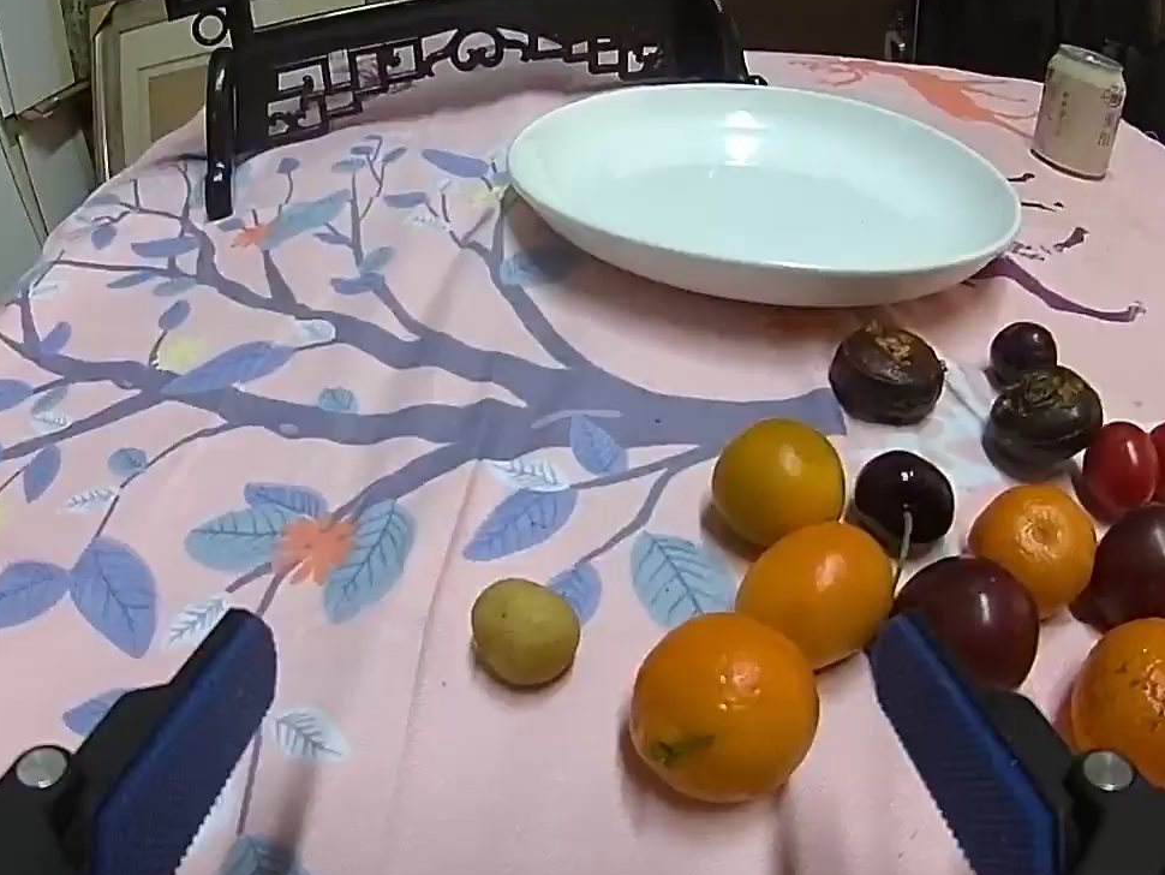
Were the small yellow fruit @ x=521, y=624 swapped with the big orange @ x=722, y=694, would the small yellow fruit @ x=521, y=624 move toward the left side of the frame?
no
Sorting detections by x ascending, would the small pale container @ x=1082, y=102 come before or after an object sitting exactly at the image centre?
after
